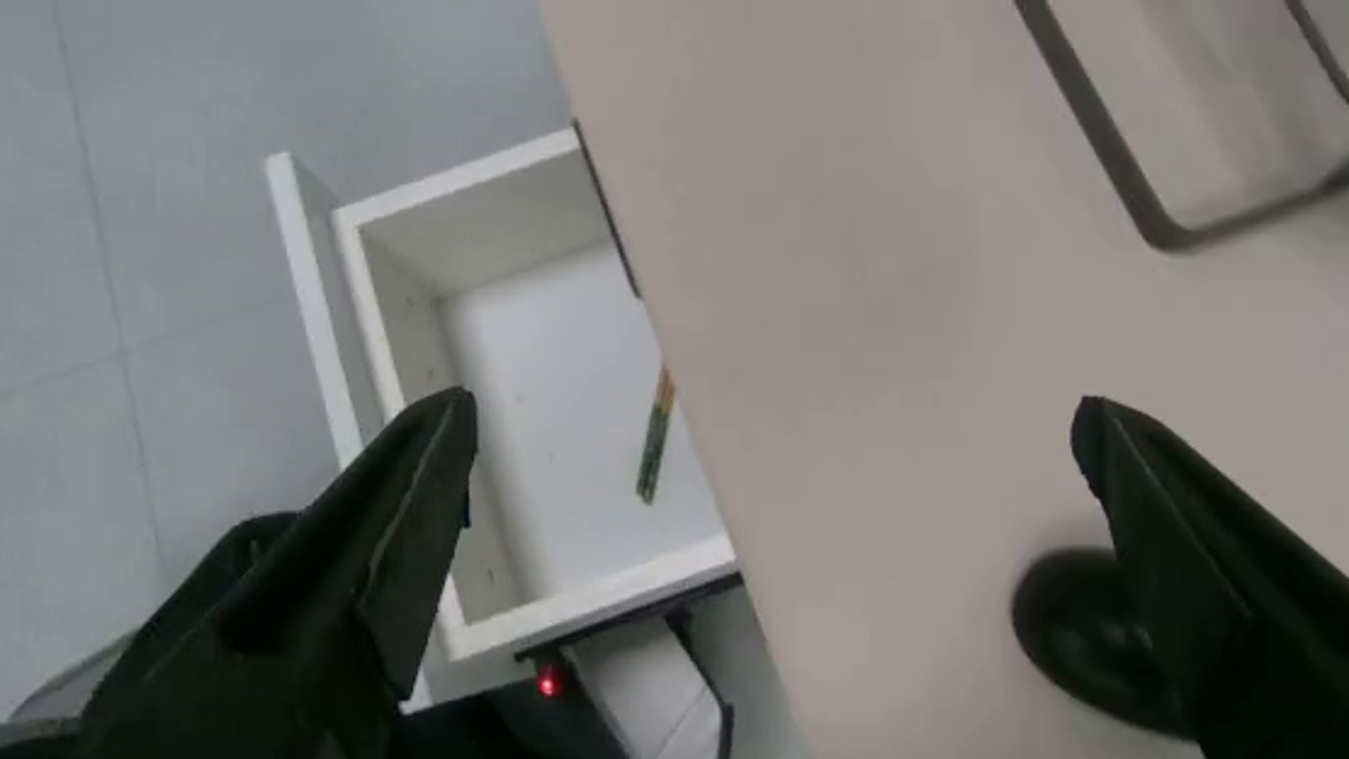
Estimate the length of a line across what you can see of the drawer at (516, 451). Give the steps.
Real span: about 33.3 cm
Endpoints: (417, 181), (581, 626)
Span in pixels = sqrt((581 - 417)^2 + (626 - 181)^2) = 474 px
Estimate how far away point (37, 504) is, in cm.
108.1
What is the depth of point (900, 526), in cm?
21.9
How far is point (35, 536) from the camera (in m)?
1.074
